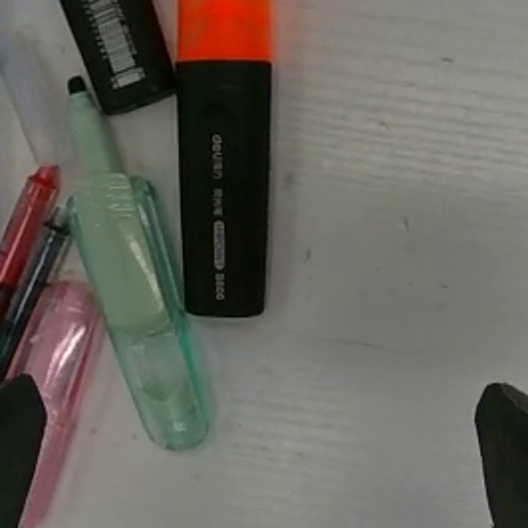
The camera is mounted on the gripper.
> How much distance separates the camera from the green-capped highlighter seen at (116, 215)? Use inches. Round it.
About 9 in from the camera.
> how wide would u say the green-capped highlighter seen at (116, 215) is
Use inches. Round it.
1 in wide.
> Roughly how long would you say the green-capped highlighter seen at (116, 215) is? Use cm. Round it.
I'd put the green-capped highlighter seen at (116, 215) at 12 cm.
